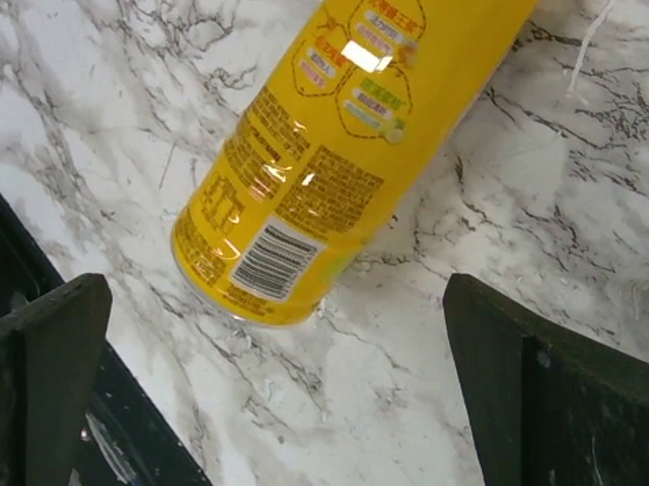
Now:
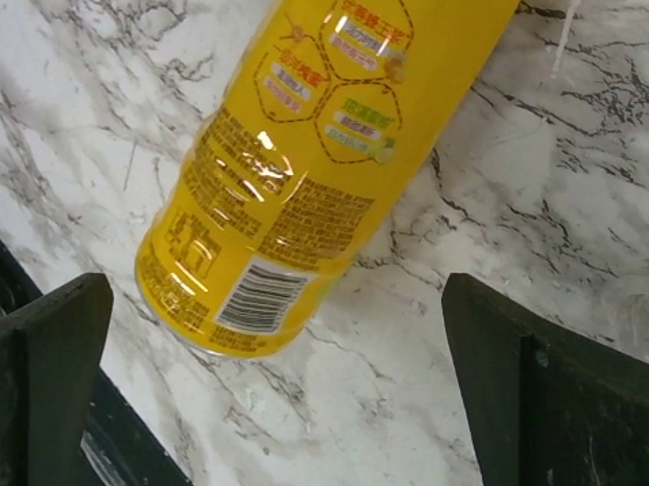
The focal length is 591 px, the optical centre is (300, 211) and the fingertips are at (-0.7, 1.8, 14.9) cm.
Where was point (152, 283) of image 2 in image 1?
[184, 242]
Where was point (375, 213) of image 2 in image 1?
[386, 195]
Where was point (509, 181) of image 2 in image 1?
[525, 187]
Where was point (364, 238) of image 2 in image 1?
[376, 220]
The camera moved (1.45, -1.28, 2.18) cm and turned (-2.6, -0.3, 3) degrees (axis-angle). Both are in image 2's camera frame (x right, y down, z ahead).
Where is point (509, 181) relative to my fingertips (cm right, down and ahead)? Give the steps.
In image 1: (525, 187)
Lens distortion: small
Without the rotation = (525, 187) rotated by (2.6, 0.3, -3) degrees = (527, 148)
Disparity in y = 148 - 181 = -33 px
Pixels from centre = 148 - 211 = -63 px
Depth = (focal length * move down - pixels from centre * move ahead) / disparity = (591 * (-1.28) - (-63) * 2.18) / (-33) = (-756.48 - (-137.34)) / (-33) = -619.14 / (-33) = 18.8 cm
Right of the camera = (x - centre x) * depth / focal length = (509 - 300) * 18.8 / 591 = 6.6 cm
Down from the camera = (y - centre y) * depth / focal length = (181 - 211) * 18.8 / 591 = -1.0 cm
Offset = (right, down, depth) - fingertips = (6.6, -1.0, 18.8) - (-0.7, 1.8, 14.9) = (7.3, -2.8, 3.9) cm
Between the fingers? no
